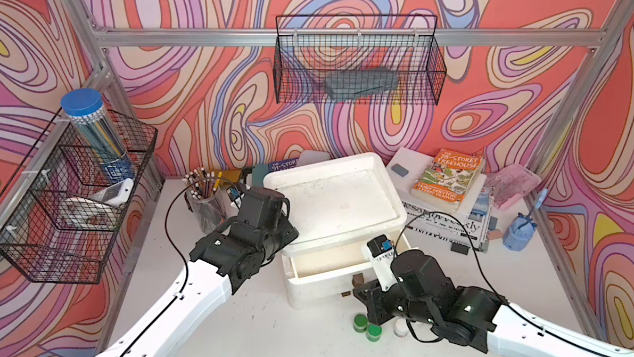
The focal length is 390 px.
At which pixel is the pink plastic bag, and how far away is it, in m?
(506, 185), 1.193 m
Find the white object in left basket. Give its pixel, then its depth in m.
(100, 210), 0.721 m
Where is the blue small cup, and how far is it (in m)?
(518, 229), 1.002 m
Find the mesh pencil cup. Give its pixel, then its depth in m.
(202, 185), 0.997 m
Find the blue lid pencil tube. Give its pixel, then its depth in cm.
(85, 108), 70.0 cm
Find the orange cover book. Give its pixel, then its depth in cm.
(447, 179), 105.0 cm
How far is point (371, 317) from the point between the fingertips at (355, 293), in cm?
10.3
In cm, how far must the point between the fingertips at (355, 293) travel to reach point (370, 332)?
15.6
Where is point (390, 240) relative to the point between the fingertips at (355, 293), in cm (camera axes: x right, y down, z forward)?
5.3, -11.3, -10.2
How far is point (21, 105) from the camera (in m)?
0.72
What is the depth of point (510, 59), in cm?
98.4
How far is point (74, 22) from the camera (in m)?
0.86
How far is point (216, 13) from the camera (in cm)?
89.0
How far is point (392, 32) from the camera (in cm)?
90.8
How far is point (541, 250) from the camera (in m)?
1.06
